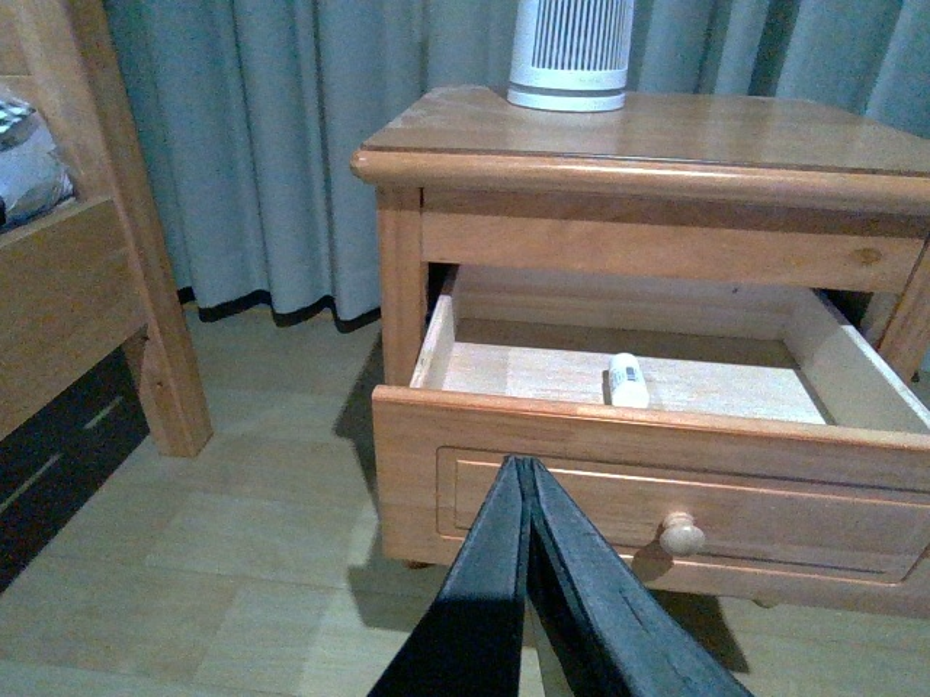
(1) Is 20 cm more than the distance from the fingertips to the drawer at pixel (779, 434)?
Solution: No
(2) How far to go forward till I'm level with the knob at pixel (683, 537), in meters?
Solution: About 0.155 m
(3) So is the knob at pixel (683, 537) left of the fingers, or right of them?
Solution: Right
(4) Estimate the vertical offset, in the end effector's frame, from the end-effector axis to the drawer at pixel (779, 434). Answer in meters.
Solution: Down 0.119 m
